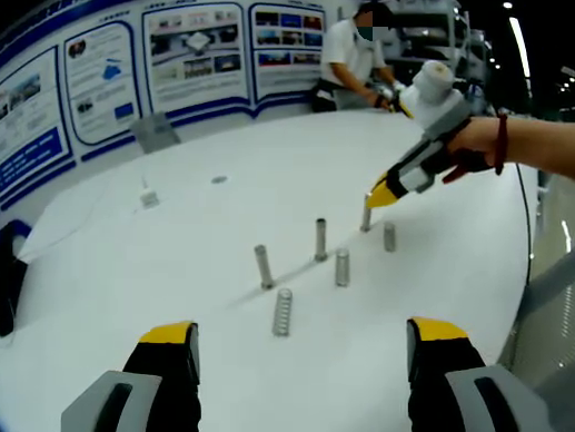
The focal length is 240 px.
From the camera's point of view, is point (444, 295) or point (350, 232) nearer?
point (444, 295)

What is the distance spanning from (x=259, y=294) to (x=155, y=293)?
14.2 cm

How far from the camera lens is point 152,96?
5.355ft

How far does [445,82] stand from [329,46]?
4.649ft

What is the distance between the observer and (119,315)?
0.227 m

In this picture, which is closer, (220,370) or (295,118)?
(220,370)

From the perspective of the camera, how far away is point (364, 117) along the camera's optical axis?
1173 millimetres

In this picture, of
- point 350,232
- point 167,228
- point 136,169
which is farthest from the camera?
point 136,169

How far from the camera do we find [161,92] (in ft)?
5.455

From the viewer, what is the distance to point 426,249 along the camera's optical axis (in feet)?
0.946

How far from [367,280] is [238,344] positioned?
0.162 m

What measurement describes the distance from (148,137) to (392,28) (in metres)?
2.856

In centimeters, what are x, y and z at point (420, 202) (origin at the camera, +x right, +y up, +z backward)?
(25.2, 2.6, -39.4)

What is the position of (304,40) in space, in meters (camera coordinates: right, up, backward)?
(0.162, 1.940, -2.082)

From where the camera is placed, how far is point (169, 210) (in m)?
0.441

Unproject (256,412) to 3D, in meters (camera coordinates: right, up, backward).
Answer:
(-0.028, -0.163, -0.144)

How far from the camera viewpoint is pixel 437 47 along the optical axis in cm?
237.2

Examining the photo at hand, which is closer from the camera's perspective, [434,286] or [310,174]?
[434,286]

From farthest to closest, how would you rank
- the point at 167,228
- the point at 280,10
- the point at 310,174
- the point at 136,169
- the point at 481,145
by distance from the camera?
the point at 280,10 > the point at 136,169 > the point at 310,174 > the point at 167,228 > the point at 481,145

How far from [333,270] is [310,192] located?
0.210 metres

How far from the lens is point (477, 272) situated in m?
0.234

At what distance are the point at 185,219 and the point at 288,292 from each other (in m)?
0.258

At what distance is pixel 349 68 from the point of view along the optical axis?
1.297m
